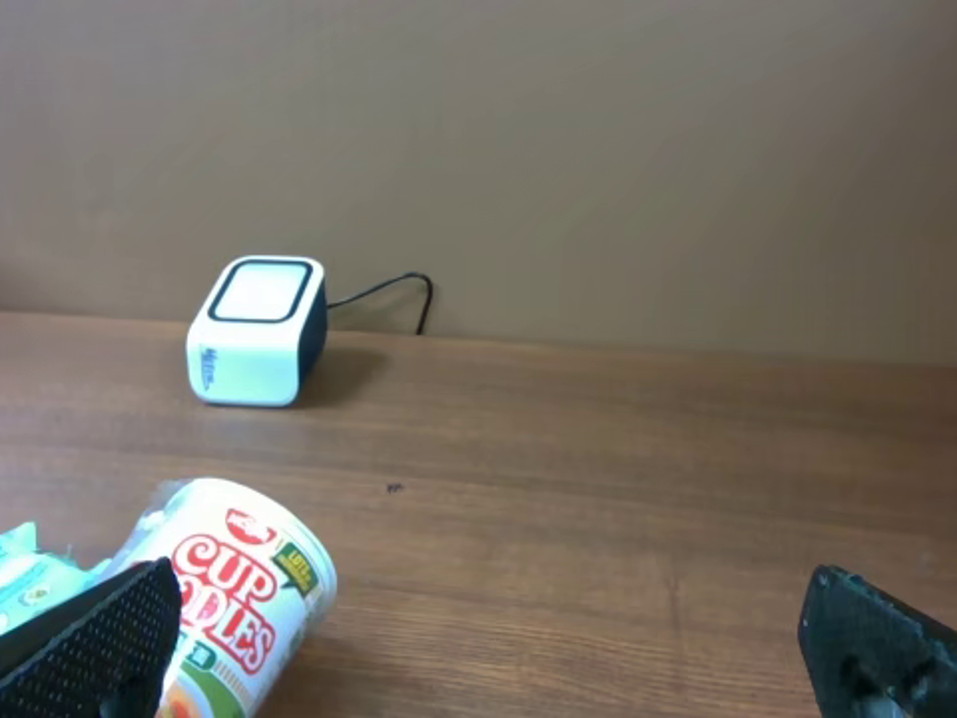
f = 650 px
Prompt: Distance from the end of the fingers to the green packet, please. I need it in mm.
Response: 309

